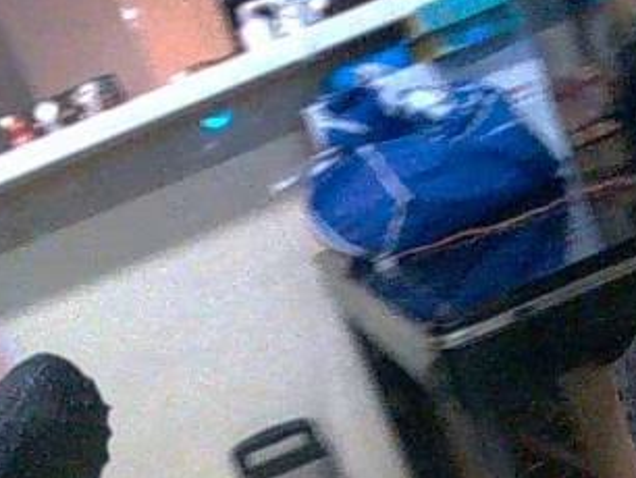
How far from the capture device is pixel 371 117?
1.017 meters

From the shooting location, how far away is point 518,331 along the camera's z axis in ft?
2.053

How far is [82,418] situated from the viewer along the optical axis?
94mm

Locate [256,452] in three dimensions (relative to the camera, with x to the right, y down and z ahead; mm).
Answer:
(-93, 322, 1256)

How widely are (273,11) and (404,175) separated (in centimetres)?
42.4

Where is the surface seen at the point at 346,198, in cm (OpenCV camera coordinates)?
(3.1, -4.5, 97.8)

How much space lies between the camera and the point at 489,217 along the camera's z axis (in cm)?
94.0

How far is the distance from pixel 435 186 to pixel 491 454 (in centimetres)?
36.3

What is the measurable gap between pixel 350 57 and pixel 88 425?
1.117 metres

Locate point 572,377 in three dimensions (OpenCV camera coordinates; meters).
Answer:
(0.196, 0.107, 0.650)

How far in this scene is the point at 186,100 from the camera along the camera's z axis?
103.9 cm

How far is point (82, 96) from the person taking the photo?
3.812ft

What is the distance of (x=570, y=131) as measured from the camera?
1139mm

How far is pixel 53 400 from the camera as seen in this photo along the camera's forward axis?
8.8 cm

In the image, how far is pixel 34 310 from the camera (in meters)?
1.199

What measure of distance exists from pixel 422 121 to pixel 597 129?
27.6cm
